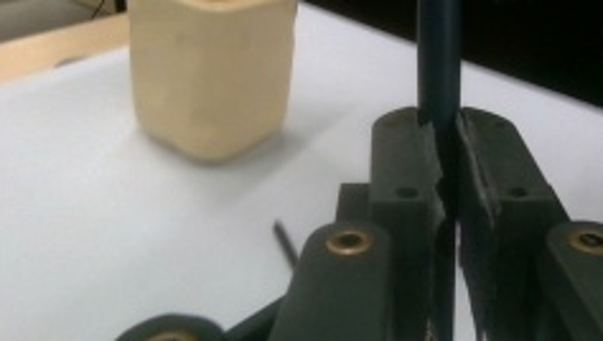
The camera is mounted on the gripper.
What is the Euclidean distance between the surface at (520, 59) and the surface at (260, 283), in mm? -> Approximately 747 millimeters.
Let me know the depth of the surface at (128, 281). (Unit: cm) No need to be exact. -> Approximately 29 centimeters.
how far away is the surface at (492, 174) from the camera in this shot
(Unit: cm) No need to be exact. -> Approximately 7 centimeters.
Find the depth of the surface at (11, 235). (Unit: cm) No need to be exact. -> Approximately 31 centimeters.
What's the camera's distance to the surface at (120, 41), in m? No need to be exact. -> Approximately 0.55 meters.
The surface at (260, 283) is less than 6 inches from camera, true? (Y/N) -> N.
